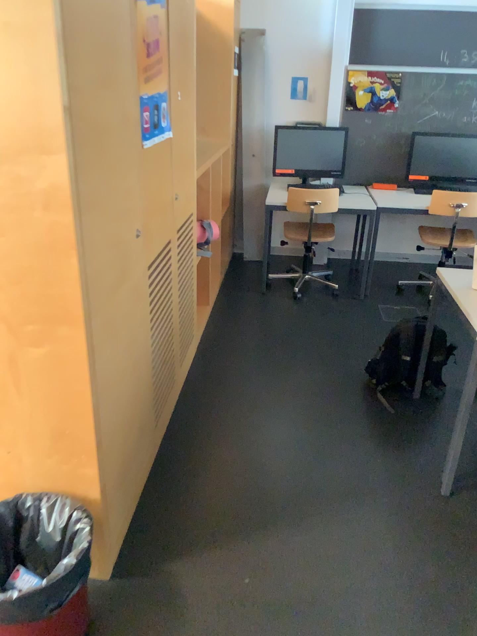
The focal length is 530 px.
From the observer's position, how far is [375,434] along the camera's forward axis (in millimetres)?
2508

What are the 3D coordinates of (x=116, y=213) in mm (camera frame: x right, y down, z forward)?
(-364, -293, 1593)

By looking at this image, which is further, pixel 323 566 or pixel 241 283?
pixel 241 283

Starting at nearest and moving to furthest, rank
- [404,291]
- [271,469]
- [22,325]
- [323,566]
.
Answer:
[22,325], [323,566], [271,469], [404,291]

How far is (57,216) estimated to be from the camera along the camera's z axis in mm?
1245

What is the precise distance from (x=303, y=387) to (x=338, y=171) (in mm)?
2190

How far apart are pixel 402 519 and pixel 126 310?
1308 millimetres

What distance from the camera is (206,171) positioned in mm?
3463

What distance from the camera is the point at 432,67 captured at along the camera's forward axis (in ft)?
13.7

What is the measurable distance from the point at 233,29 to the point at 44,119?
11.8 feet

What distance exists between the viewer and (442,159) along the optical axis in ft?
13.9

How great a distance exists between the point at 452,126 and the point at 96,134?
3705mm

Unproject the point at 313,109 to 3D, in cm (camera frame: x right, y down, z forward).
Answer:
(63, -169, 443)

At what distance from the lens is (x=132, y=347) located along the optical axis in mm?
1854

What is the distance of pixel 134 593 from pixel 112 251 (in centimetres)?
109

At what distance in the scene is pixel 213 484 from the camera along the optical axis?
7.11ft

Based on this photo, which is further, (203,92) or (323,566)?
(203,92)

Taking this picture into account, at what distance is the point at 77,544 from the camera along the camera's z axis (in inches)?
55.9

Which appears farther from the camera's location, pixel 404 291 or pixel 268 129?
pixel 268 129

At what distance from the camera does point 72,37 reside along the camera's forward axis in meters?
1.18

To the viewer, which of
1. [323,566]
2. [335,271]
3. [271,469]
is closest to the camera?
[323,566]

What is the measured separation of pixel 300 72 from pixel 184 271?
8.63ft

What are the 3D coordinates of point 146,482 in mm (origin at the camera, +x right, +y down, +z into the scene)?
(-369, 693, 2145)
